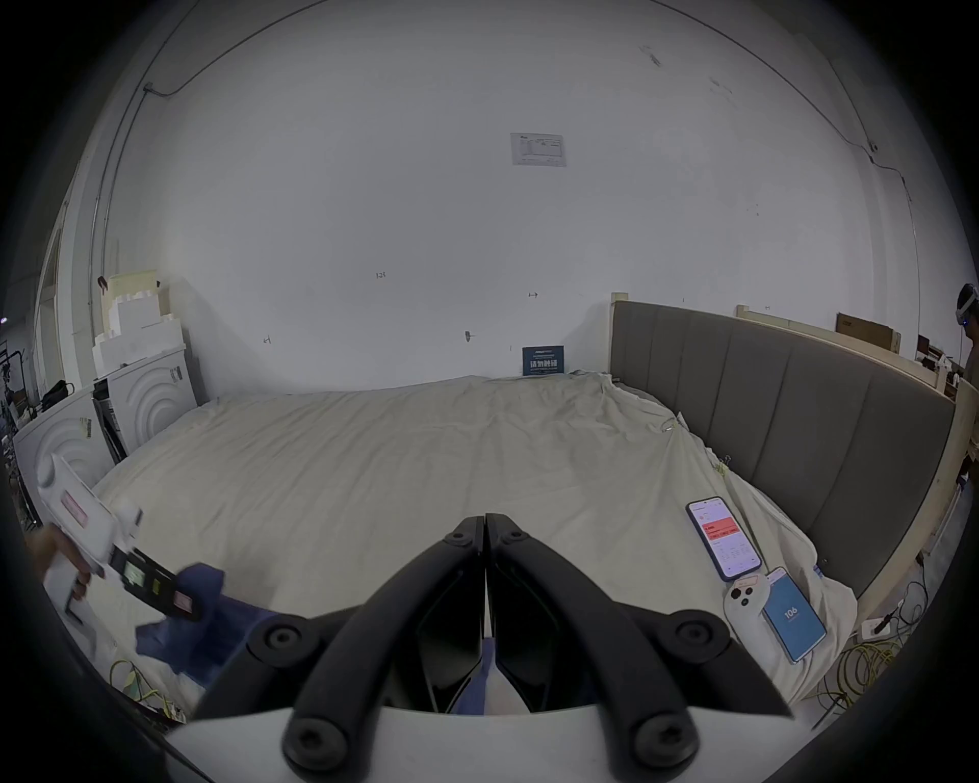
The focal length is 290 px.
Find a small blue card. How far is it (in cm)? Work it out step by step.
Location: (542, 360)
Edge pixels: (522, 361), (563, 359)
Span in pixels = sqrt((563 - 522)**2 + (361 - 359)**2) = 41 px
True span ~ 17.7 cm
Distance = focal length * true span / span in pixels = 290 * 17.7 / 41 = 125.2 cm
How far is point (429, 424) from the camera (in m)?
0.785
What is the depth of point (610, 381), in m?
0.914
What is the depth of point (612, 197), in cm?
97.5
